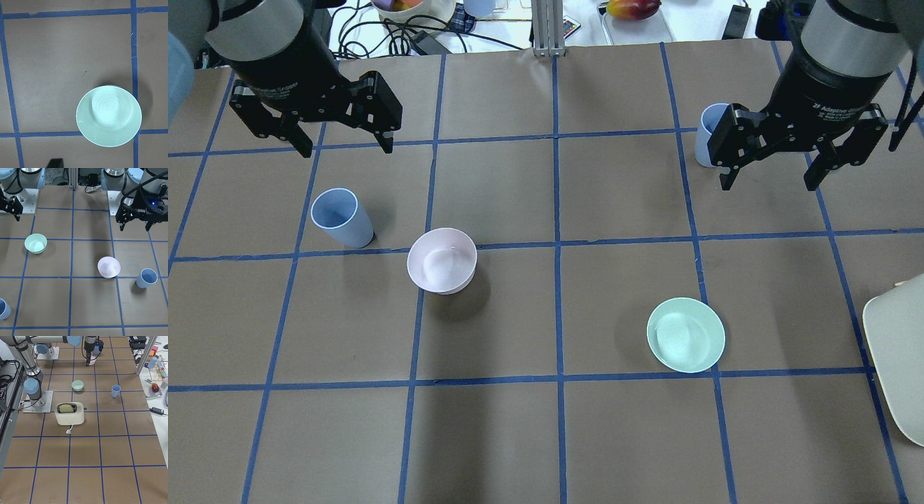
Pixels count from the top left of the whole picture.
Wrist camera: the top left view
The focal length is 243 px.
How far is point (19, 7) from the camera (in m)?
0.440
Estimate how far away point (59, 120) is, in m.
0.490
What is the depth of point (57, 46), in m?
0.455
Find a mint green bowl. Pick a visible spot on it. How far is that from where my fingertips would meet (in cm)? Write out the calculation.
Where the fingertips would meet: pixel (136, 162), depth ≈ 16.0 cm
Mint green bowl: pixel (108, 116), depth ≈ 48.3 cm
Ahead = object depth − fingertip depth = 48.3 − 16.0 = 32.3 cm
Right of the fingertips ≈ -3.1 cm
Down from the fingertips ≈ 2.5 cm
Straight-line distance = √(ahead² + right² + down²) = √(32.3² + (-3.1)² + 2.5²) = 32.5 cm
